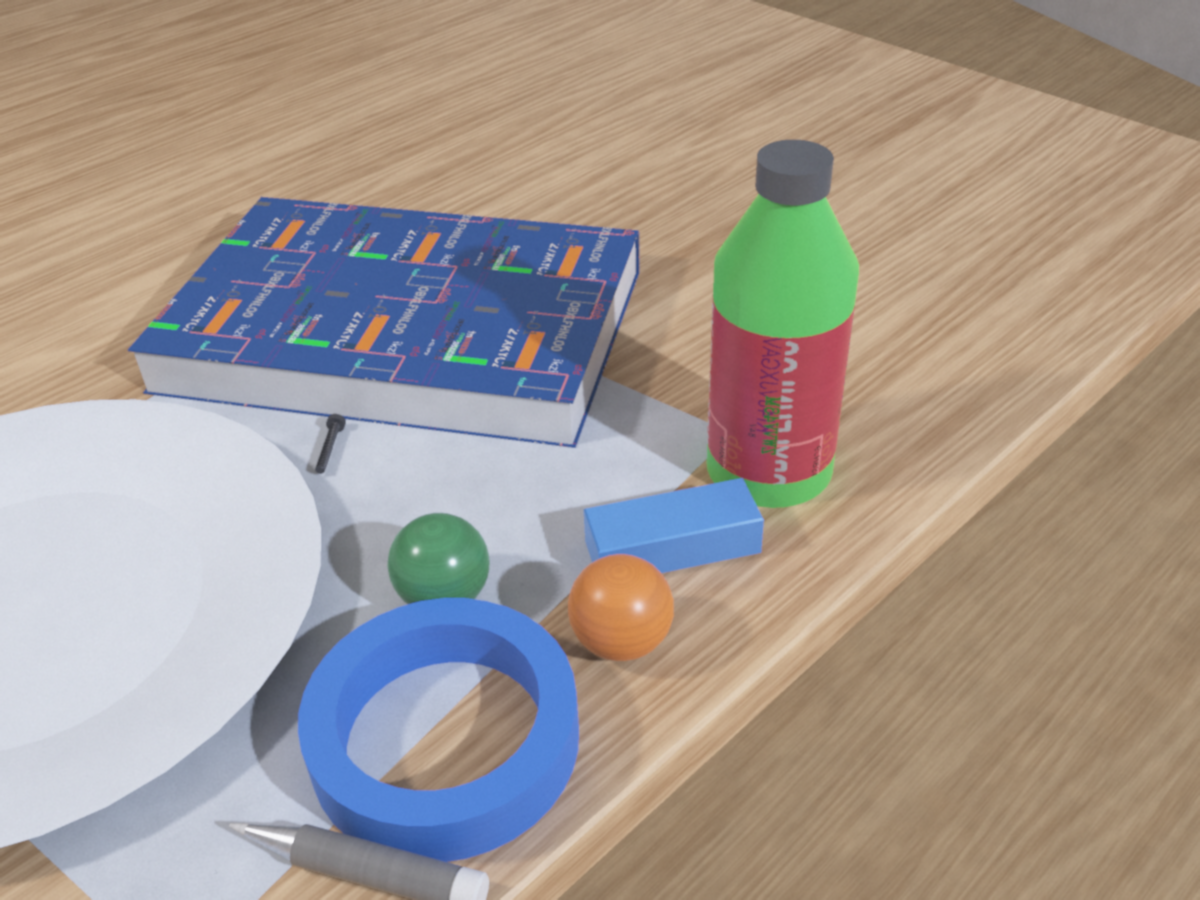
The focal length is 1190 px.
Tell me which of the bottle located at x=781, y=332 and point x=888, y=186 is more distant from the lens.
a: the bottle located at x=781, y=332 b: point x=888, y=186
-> b
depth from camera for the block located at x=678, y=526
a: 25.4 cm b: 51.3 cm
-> b
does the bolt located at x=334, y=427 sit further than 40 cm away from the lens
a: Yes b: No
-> a
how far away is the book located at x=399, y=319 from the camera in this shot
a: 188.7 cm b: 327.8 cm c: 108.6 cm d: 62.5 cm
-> d
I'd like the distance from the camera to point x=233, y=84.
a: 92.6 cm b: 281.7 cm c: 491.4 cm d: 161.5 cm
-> a
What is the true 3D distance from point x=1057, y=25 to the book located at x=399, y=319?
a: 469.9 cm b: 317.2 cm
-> b
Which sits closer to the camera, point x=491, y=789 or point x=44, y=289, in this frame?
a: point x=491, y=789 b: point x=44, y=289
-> a
